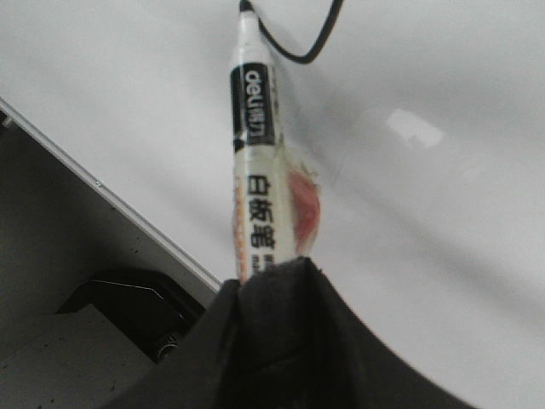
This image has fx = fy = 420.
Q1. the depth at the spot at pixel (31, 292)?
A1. 1.052 m

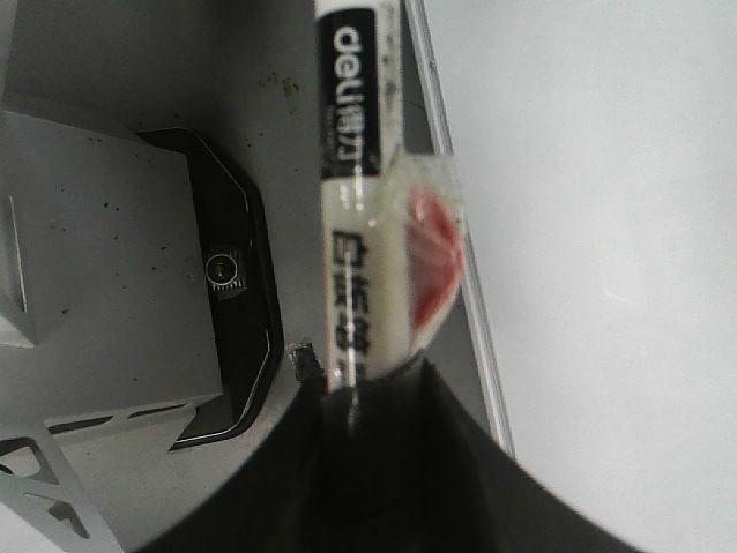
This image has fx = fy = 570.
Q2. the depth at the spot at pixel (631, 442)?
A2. 0.333 m

